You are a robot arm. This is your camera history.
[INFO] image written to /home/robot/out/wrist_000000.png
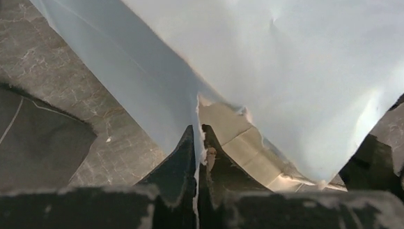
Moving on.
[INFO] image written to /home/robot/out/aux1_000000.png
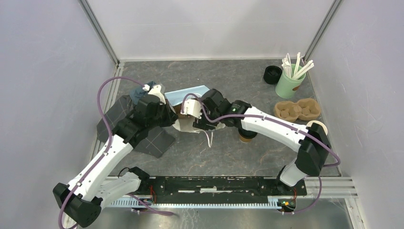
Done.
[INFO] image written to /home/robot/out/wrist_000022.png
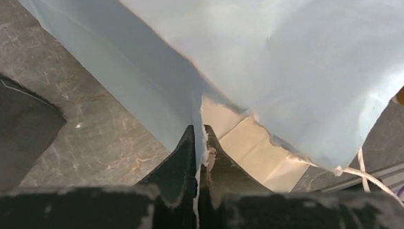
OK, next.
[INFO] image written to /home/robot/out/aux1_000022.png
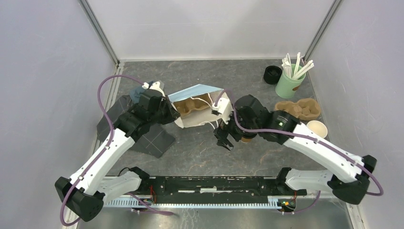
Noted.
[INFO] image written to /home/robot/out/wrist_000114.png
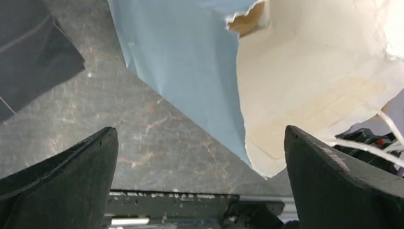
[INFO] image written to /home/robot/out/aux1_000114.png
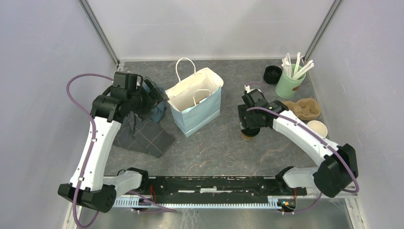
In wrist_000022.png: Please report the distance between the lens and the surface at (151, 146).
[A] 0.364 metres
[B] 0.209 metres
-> A
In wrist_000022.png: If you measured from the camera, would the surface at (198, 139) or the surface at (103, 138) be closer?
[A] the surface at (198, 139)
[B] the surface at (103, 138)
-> A
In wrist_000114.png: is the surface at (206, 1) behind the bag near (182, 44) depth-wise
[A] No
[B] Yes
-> A
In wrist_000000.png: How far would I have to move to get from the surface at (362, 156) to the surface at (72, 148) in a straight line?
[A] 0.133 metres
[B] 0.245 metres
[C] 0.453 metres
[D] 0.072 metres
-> B
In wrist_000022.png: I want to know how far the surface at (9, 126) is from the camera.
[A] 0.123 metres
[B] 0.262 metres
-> B
